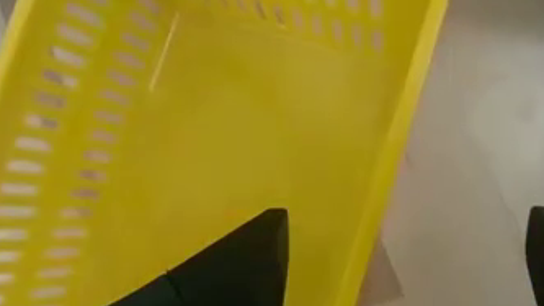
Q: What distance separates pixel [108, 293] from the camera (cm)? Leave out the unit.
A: 20.5
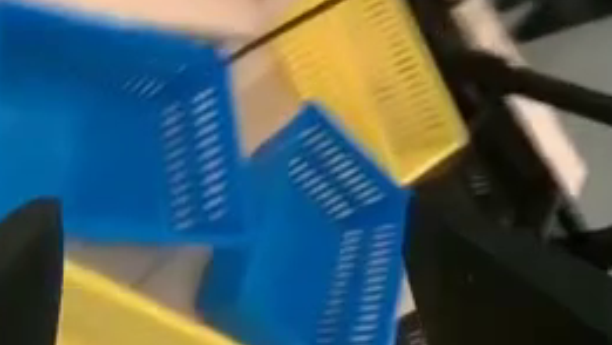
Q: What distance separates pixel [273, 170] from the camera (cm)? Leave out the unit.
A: 48.9
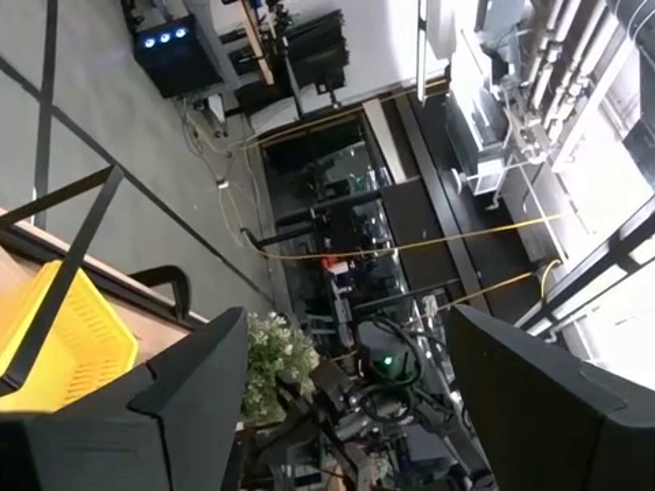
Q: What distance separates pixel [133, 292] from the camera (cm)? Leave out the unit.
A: 63.7
